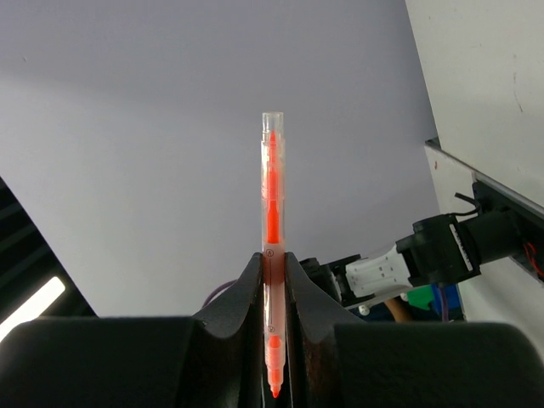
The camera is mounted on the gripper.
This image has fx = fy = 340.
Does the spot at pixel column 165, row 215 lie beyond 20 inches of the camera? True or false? true
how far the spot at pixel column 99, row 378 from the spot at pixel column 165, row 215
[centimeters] approx. 78.2 centimeters
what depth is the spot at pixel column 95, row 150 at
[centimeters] approx. 71.6 centimeters
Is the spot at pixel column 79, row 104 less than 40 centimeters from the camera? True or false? false
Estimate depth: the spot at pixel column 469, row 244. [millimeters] approx. 415 millimeters
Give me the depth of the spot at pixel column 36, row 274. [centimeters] approx. 211.9 centimeters
